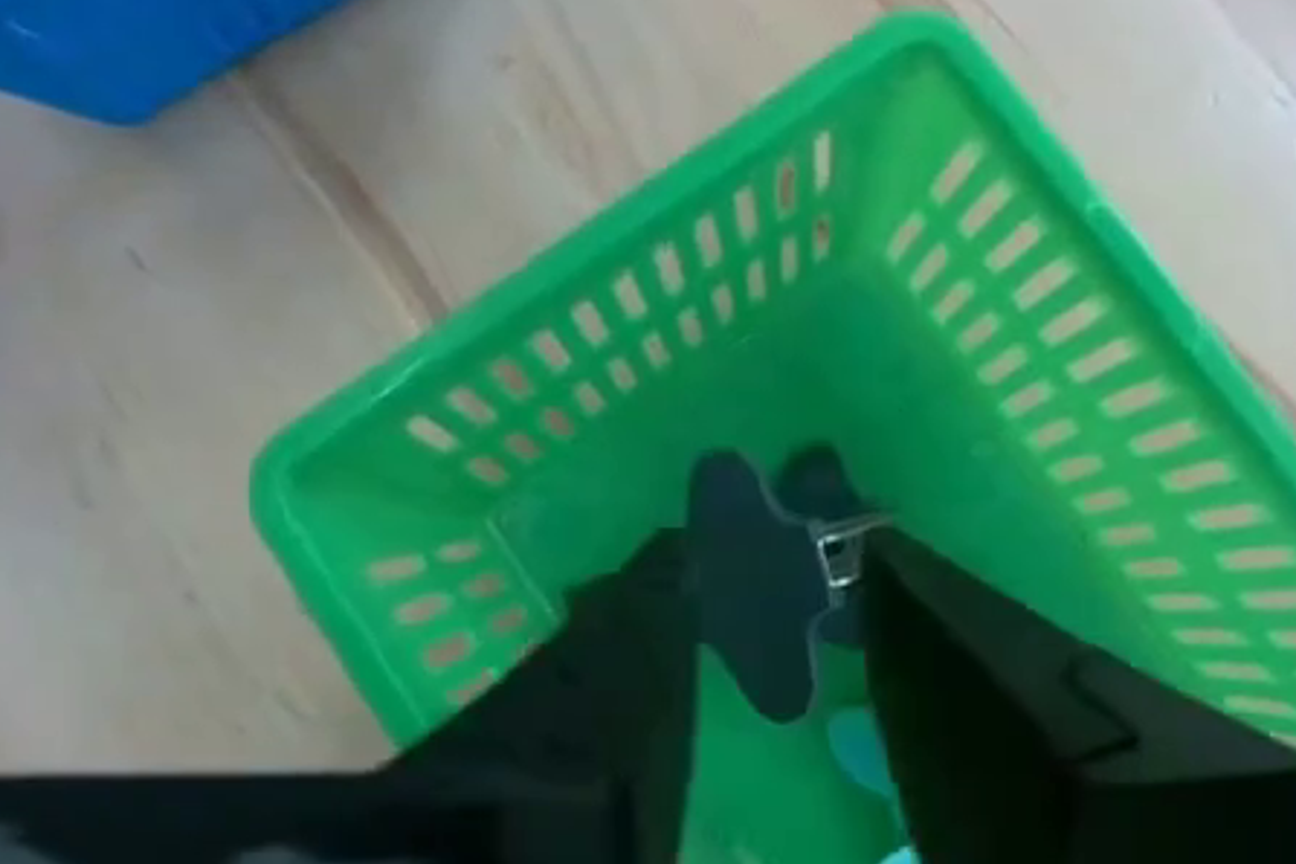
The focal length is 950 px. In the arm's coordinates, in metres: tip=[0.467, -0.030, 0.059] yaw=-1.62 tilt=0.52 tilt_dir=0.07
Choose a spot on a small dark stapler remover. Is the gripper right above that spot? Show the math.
Small dark stapler remover: at (740, 575)
Going straight down, the gripper lands at: (797, 579)
Gap right in the picture ≈ -0.007 m
Gap up in the picture ≈ 0.001 m
Picture right, in the arm's axes = (cos(yaw), sin(yaw)) = (cos(-1.62), sin(-1.62)) = (-0.049, -0.999)
Picture up, in the arm's axes = (-sin(yaw), cos(yaw)) = (0.999, -0.049)
Move = gap right × picture right + gap up × picture up = -0.007 × (-0.049, -0.999) + 0.001 × (0.999, -0.049) = (0.001, 0.007) m
New position = tip + move = (0.467, -0.030) + (0.001, 0.007) = (0.468, -0.023) m
Distance to move = √(0.001² + 0.007²) = 0.007 m
Lined up (within 0.02 m)? 0.007 < 0.02, so yes
